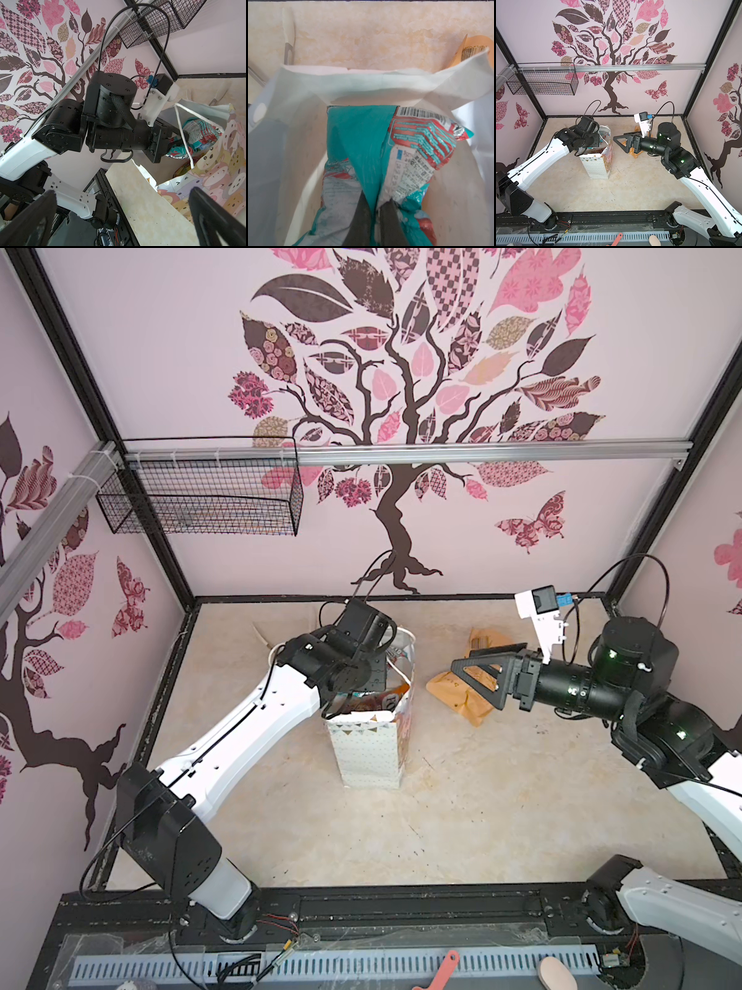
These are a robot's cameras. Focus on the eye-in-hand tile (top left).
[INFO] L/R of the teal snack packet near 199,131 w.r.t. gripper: Right
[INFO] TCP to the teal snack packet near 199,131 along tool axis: 165 mm
